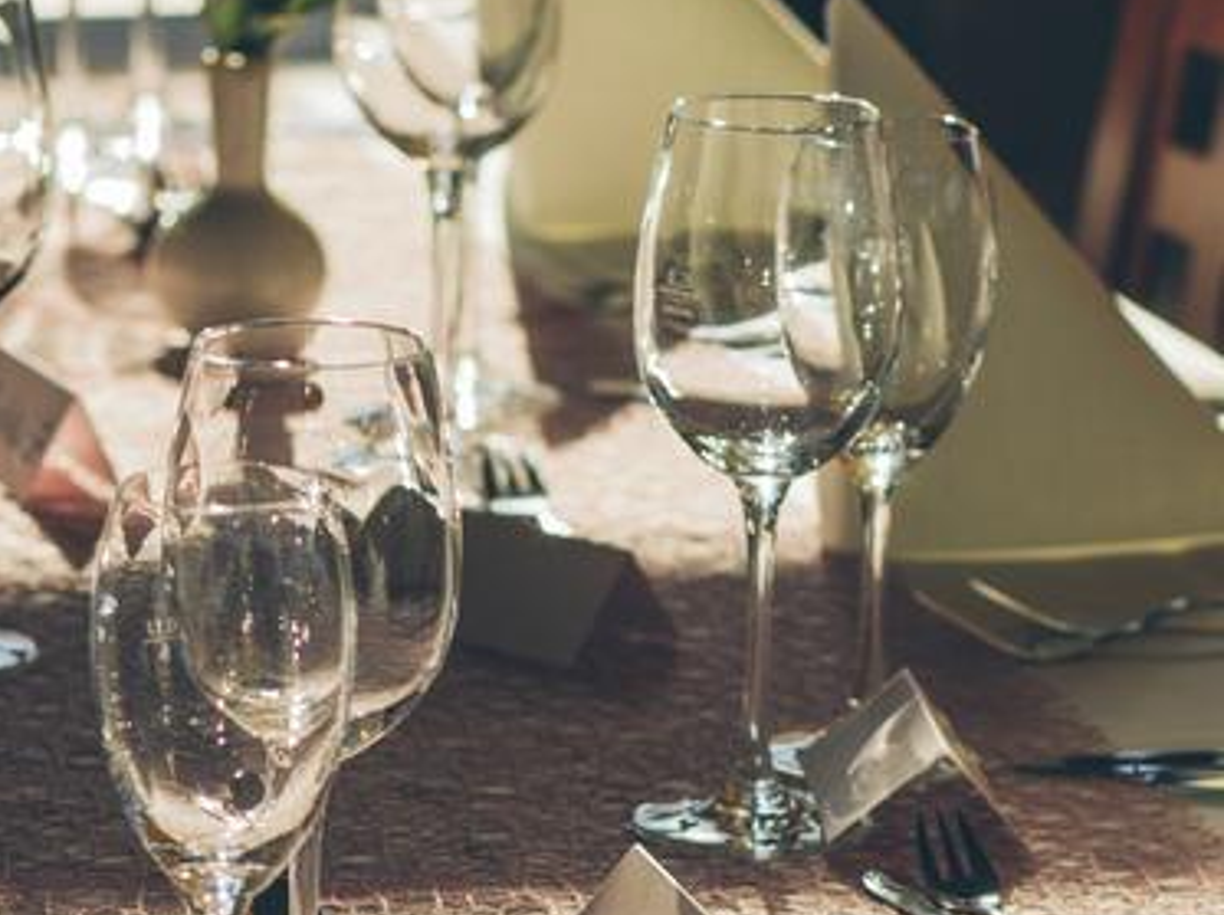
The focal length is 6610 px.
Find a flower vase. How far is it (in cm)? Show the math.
Position in the image: (237, 218)
Opposite edges: (234, 316), (241, 54)
Apparent span = √((241 − 234)² + (316 − 54)²) = 262 px
Actual span ≈ 8.7 cm
Depth = focal length × actual span / apparent span = 6610 × 8.7 / 262 = 219.5 cm
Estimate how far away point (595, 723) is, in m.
1.79
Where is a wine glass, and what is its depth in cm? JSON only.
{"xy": [401, 634], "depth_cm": 153.0}
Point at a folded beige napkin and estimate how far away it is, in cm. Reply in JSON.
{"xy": [625, 34], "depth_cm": 233.8}
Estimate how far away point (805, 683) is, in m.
1.83
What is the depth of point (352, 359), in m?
1.56
